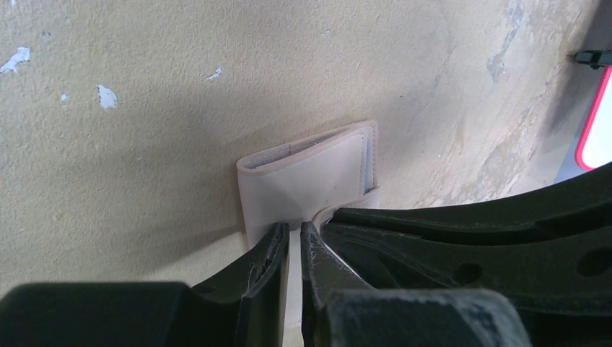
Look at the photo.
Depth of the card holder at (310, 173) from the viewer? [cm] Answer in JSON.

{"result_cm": 15.2}

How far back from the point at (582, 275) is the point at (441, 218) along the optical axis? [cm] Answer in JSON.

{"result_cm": 4.9}

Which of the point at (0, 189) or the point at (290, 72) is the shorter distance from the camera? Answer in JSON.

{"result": "point at (0, 189)"}

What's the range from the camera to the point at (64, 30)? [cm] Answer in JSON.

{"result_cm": 8.6}

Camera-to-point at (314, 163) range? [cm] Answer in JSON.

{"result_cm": 15.1}

